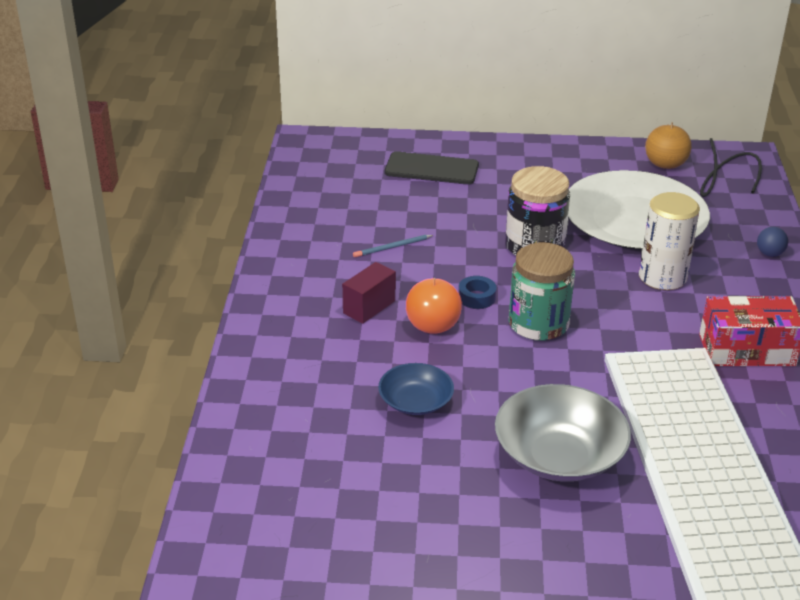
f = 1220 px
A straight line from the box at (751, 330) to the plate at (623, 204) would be 0.39 m long.
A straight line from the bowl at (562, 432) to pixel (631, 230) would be 0.46 m long.
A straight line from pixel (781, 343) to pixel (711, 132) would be 0.71 m long.
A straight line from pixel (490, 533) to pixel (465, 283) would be 0.43 m long.
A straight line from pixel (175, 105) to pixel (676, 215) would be 2.79 m long.
